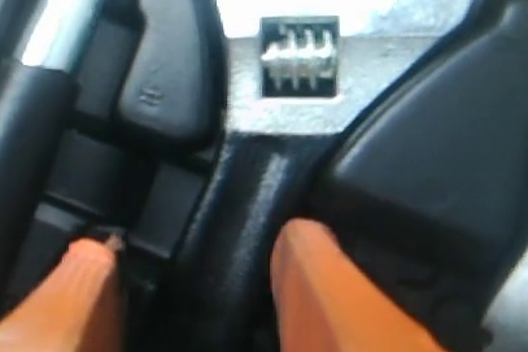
### The thin silver metal shaft, relative to the gripper: left side or right side?
Left

### alignment move for the adjustable wrench located at 323,33?
Right: 2.3 cm, up: 4.1 cm

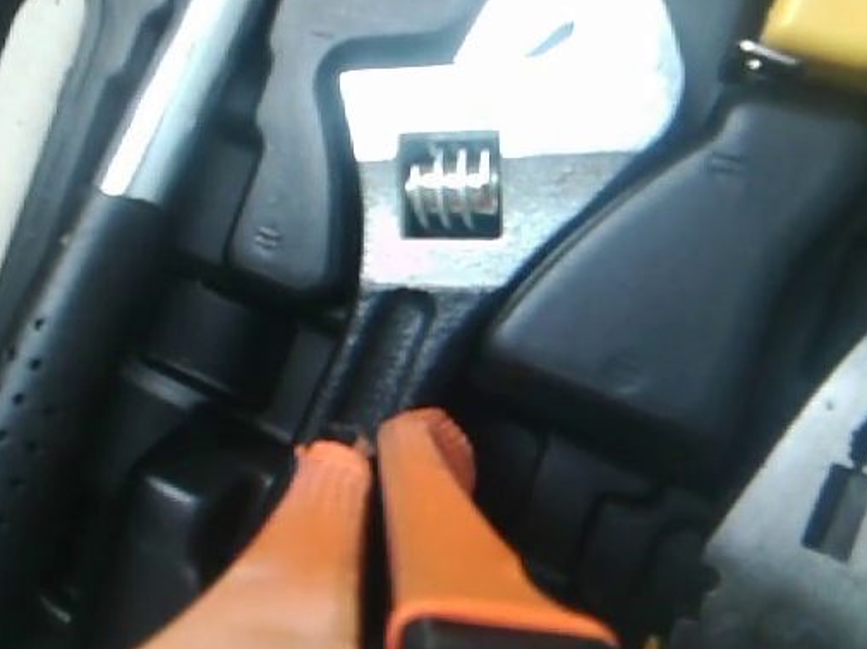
### The thin silver metal shaft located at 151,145, relative to the gripper: left side or right side?
Left

### alignment move for the tape measure?
Right: 6.1 cm, up: 6.3 cm

